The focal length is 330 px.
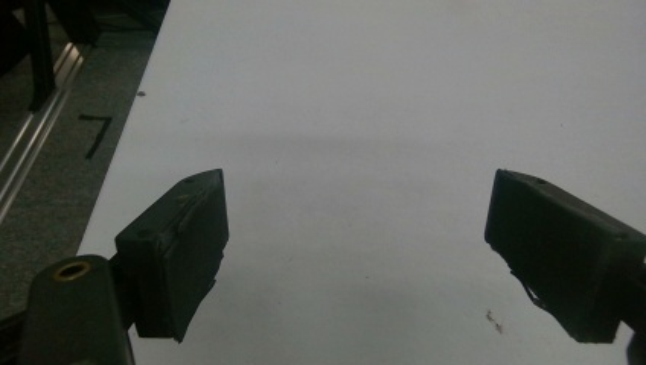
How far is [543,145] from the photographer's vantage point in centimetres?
17.6

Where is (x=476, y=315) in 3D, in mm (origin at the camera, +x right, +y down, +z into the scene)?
(57, 50, 123)

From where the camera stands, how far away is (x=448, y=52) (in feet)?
0.720

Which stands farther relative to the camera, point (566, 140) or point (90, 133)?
point (90, 133)

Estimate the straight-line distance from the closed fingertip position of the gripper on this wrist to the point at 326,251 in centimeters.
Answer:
3.5

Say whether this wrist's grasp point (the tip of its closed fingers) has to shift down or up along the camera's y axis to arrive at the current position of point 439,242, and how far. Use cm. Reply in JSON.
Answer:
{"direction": "down", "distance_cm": 2.3}

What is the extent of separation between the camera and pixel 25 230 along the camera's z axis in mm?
772

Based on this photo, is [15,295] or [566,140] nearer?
[566,140]

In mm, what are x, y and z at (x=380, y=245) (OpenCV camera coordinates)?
(23, 26, 136)

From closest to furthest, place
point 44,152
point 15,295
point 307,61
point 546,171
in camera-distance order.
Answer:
point 546,171, point 307,61, point 15,295, point 44,152

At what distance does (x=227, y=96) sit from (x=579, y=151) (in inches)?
7.55

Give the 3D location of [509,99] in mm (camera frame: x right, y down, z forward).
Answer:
(111, -50, 196)

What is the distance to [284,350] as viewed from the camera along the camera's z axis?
11.2 centimetres

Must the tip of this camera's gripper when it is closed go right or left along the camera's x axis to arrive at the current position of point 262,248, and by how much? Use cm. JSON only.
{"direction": "left", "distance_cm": 3.4}

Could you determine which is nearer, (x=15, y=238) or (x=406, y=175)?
(x=406, y=175)

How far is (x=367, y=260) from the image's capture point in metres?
0.132

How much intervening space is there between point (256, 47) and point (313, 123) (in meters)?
0.072

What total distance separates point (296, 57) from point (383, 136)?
7.8cm

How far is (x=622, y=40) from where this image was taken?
0.250 metres

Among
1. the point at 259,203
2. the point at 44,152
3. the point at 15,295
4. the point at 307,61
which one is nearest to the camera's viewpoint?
the point at 259,203

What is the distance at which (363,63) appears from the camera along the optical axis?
204mm

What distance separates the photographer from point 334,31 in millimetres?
222

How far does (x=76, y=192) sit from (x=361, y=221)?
94.2 cm

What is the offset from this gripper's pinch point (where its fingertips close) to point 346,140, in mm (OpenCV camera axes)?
(2, -23, 55)

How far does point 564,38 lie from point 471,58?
0.289ft

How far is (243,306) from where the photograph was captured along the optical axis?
119 millimetres

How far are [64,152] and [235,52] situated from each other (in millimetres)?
962
